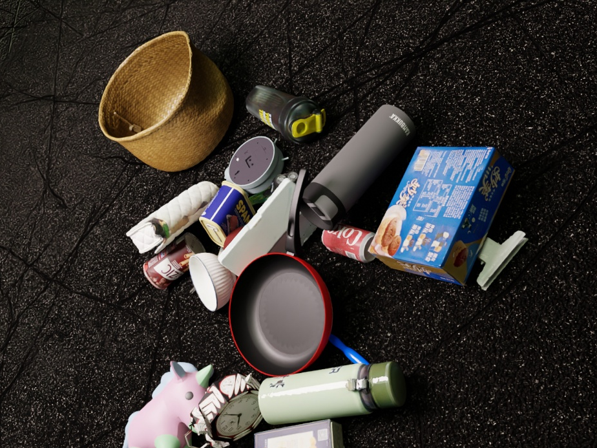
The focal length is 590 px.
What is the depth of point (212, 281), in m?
1.142
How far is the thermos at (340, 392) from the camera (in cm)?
91.9
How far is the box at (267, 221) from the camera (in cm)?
109.2
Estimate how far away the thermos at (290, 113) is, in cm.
127.7
